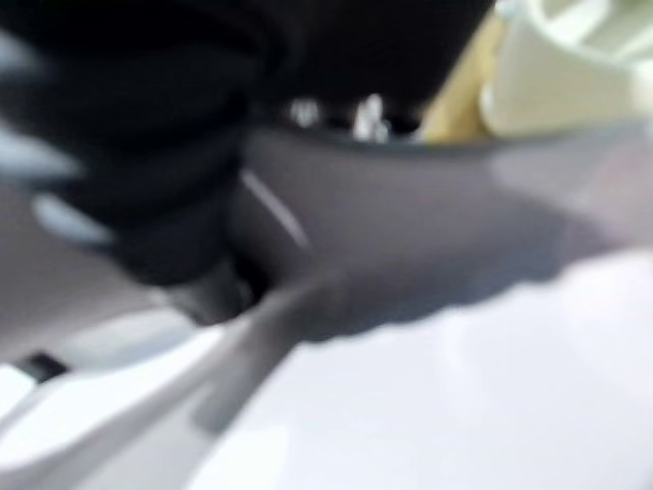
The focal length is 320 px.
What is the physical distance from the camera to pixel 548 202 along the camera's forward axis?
10.3 cm

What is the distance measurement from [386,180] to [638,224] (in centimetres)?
9.7

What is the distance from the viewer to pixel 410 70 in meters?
0.09

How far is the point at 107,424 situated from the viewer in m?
0.15

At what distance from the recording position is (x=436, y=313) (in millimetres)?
110

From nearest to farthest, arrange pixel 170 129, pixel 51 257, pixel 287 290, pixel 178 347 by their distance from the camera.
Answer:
1. pixel 170 129
2. pixel 51 257
3. pixel 287 290
4. pixel 178 347

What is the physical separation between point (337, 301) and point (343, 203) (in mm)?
36

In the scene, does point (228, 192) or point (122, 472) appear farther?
point (122, 472)

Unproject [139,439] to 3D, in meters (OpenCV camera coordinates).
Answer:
(-0.078, 0.082, 0.147)

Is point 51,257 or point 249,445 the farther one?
point 249,445

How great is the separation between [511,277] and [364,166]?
6.3 centimetres

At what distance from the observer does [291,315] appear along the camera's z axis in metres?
0.12

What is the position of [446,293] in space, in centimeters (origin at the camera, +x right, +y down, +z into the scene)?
(4.6, 1.1, 10.9)

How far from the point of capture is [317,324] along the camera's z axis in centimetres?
11.8

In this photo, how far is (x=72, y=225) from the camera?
6.3cm

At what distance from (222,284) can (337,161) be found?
48 mm

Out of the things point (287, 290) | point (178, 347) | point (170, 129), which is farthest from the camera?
point (178, 347)

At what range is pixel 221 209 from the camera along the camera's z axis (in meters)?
0.07

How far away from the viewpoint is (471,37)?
79mm

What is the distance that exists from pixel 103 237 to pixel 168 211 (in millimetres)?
14

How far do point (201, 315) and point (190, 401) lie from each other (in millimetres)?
65

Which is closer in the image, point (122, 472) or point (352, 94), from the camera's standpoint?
point (352, 94)

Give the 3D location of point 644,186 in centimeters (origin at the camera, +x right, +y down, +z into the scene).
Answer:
(11.3, -2.5, 10.8)
